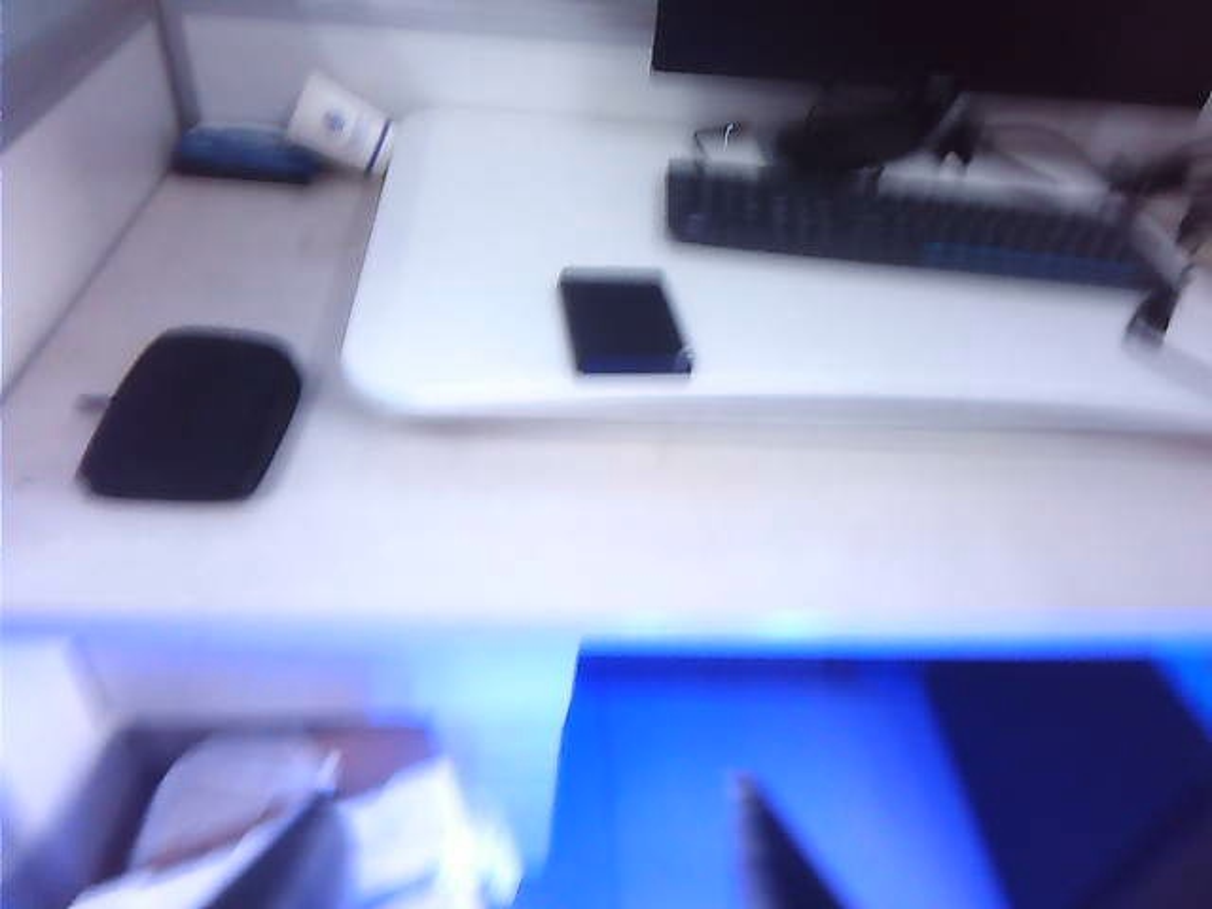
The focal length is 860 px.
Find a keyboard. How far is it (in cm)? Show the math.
Location: (767, 209)
Endpoints: (666, 199), (1137, 248)
Size in pixels = sqrt((1137 - 666)^2 + (248 - 199)^2) = 474 px
Physical size ≈ 41.4 cm
Distance = focal length * physical size / size in pixels = 860 * 41.4 / 474 = 75.1 cm
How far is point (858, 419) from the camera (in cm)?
62.5
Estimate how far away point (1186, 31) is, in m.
0.778
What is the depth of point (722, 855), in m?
1.145
